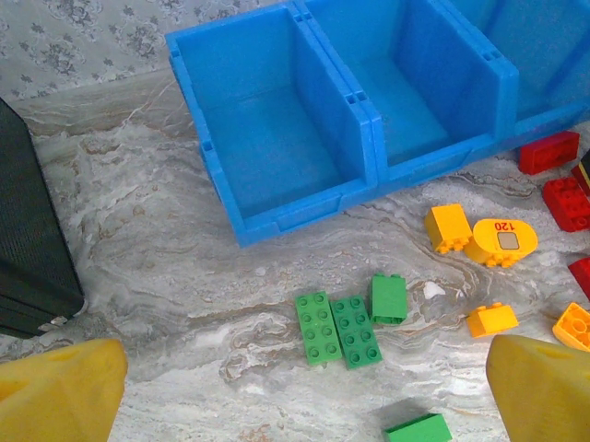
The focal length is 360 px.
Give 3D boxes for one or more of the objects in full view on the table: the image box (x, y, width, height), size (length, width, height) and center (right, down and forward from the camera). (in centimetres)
- green toy brick: [371, 274, 36, 51], [4.3, 3.2, 3.2], [8.9, 7.9, 35.1] cm
- yellow toy brick: [464, 219, 74, 49], [6.4, 4.5, 3.2], [21.1, 2.7, 37.2] cm
- yellow toy brick: [424, 204, 48, 49], [4.4, 3.7, 3.2], [16.0, 1.2, 38.2] cm
- blue plastic bin: [167, 4, 211, 242], [23.9, 15.2, 11.4], [-2.8, -10.6, 40.6] cm

